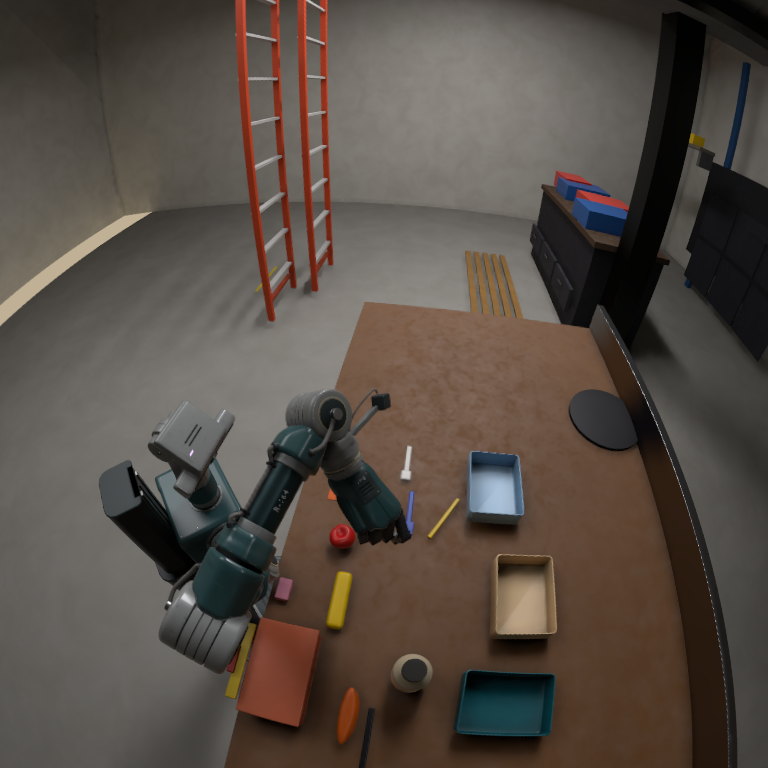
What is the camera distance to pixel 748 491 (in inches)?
71.68

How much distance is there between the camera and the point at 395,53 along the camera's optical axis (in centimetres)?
405.7

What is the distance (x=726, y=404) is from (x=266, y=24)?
730.9cm

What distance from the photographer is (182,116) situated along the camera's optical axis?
483.3cm

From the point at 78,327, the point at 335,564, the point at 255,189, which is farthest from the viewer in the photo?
the point at 78,327

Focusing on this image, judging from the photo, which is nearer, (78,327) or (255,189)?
(255,189)

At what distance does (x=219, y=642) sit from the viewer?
0.342 m

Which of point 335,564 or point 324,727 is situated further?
point 335,564

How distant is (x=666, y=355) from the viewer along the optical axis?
2939 mm

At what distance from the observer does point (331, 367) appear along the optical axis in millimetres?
2697

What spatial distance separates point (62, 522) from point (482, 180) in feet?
20.495

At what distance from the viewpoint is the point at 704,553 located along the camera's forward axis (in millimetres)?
628

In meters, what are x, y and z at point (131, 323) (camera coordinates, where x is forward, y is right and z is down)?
(3.146, -2.401, -0.575)

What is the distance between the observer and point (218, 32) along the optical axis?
3852 millimetres

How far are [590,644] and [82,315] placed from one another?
4760 millimetres

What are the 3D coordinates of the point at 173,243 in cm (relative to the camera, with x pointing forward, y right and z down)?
(464.1, -292.5, -195.2)

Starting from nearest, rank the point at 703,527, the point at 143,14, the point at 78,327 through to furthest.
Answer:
the point at 703,527
the point at 78,327
the point at 143,14

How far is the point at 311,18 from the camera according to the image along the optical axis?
12.276 ft

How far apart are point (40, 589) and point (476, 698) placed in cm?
222.9

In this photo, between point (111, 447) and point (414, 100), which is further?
point (414, 100)

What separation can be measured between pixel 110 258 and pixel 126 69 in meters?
3.718

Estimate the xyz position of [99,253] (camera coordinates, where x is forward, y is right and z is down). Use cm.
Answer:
(466.5, -438.4, -201.1)

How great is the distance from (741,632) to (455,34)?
670.9 cm
